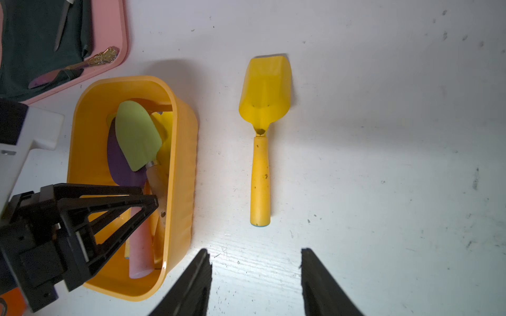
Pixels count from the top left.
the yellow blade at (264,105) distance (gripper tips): 15.5 cm.
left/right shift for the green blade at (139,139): Left: 16.0 cm.
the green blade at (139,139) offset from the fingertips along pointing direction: 16.7 cm.
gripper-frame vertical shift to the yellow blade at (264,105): Up: 4.5 cm.
